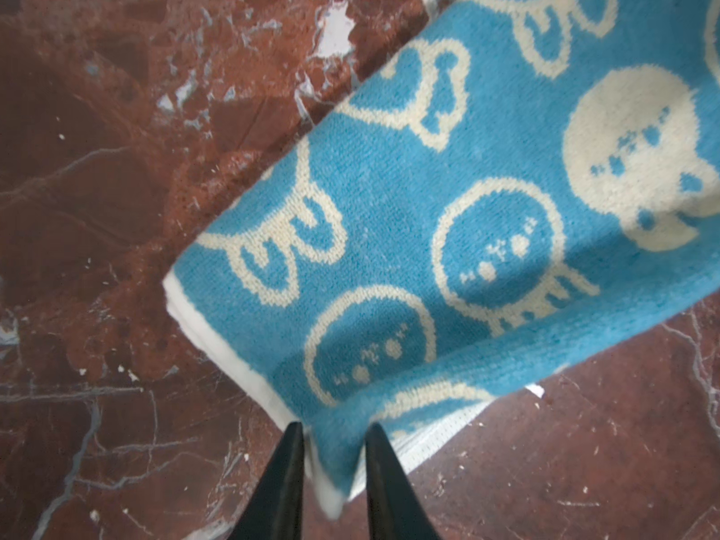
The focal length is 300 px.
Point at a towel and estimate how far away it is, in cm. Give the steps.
Location: (524, 197)
Edges: (404, 47), (587, 356)
Apparent size = √((587 − 404)² + (356 − 47)²) = 359 px
Physical size ≈ 11.8 cm
Distance = focal length × physical size / apparent size = 300 × 11.8 / 359 = 9.9 cm
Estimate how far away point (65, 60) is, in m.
0.117
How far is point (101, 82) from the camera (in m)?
0.118
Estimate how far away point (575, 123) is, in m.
0.107
